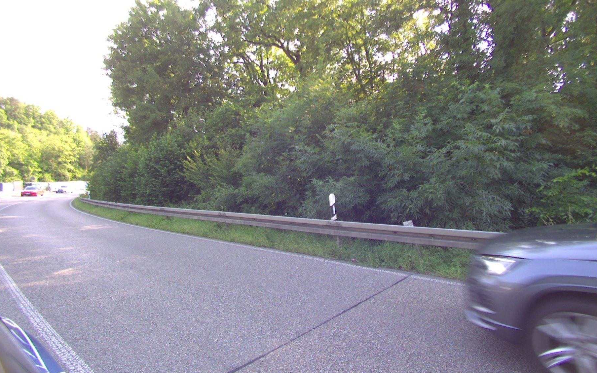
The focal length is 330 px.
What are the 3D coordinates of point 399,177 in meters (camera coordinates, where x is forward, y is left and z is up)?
(7.08, -2.15, 0.19)

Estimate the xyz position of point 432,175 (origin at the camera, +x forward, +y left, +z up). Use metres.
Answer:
(7.03, -2.83, 0.23)

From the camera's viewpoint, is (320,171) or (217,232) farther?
(217,232)

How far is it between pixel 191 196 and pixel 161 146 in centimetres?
352

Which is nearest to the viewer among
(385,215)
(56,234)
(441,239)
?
(441,239)

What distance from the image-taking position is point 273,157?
1192 centimetres

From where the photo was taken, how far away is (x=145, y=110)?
81.5 ft

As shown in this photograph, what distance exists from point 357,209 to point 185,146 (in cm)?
1263

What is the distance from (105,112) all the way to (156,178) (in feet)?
111

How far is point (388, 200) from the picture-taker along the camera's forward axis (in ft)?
23.4

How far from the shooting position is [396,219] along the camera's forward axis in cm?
702

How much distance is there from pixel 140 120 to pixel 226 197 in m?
18.4

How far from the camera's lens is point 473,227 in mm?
6113

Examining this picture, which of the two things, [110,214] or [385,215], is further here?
[110,214]

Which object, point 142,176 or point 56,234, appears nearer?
point 56,234

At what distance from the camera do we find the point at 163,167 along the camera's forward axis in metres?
17.2

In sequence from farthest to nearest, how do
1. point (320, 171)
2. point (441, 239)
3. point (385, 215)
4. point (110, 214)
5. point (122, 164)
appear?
point (122, 164) > point (110, 214) > point (320, 171) > point (385, 215) > point (441, 239)

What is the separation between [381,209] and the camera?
24.9 ft

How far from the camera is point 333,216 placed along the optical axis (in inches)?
284

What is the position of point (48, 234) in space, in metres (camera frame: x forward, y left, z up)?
(10.73, 8.24, -1.53)

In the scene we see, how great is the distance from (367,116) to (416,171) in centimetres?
334

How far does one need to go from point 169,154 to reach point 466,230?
14.8 metres

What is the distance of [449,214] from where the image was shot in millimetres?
6587
